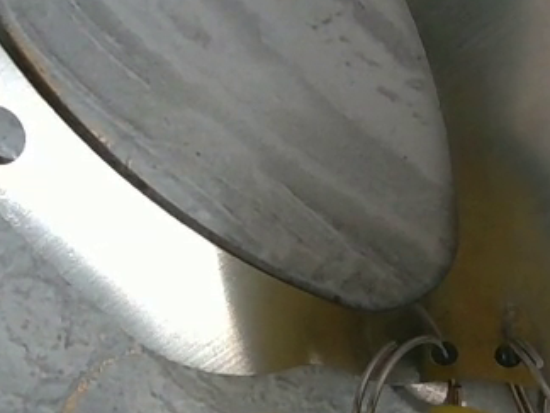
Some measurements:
point 331,148 z-depth:
9.6 centimeters
point 196,264 depth (from camera):
10.5 centimeters
camera depth of point 219,281:
10.5 centimeters
point 435,342 depth from viewpoint:
10.0 centimeters
depth at point 374,367:
10.4 centimeters
